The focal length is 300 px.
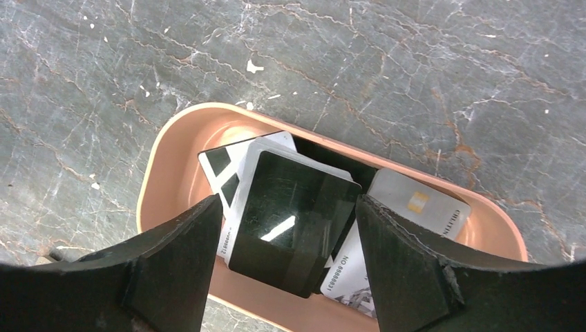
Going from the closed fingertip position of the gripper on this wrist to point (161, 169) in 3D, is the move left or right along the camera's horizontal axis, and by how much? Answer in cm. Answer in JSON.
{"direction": "left", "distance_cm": 7.0}

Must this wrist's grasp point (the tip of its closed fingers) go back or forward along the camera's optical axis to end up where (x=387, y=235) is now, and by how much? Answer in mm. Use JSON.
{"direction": "back", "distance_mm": 49}

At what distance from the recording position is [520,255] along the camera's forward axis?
5.14 inches

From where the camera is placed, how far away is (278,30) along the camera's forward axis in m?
0.180

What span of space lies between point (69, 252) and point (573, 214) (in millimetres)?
333

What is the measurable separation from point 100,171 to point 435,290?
22.5cm

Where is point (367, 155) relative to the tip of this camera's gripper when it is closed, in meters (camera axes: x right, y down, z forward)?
(0.037, -0.022, -0.011)

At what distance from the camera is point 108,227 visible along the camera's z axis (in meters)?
0.217

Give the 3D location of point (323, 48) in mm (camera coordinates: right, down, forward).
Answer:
(19, -70, 177)

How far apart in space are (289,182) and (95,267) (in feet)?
0.337

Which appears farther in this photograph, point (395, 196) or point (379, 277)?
point (395, 196)

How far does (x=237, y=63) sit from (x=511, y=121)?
0.162 metres

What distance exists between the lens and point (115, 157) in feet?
0.688

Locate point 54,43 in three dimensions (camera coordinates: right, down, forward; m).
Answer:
(-0.167, -0.087, 0.208)

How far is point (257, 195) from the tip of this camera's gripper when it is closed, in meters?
0.020

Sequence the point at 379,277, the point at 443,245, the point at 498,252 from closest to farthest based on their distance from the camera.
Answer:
the point at 443,245 < the point at 379,277 < the point at 498,252

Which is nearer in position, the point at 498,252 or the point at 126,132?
the point at 498,252

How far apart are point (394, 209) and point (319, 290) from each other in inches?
2.65

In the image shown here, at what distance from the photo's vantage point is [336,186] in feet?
0.493

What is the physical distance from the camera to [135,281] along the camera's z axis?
66 mm

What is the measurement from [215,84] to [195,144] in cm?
4.1

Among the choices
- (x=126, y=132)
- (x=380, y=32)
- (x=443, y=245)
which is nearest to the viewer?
(x=443, y=245)

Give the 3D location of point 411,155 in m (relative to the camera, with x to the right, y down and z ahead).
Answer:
(0.070, -0.006, 0.175)

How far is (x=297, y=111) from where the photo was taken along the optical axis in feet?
0.603

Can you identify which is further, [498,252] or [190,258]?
[498,252]

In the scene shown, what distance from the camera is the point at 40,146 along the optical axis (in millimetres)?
220

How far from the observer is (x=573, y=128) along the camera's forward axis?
159mm
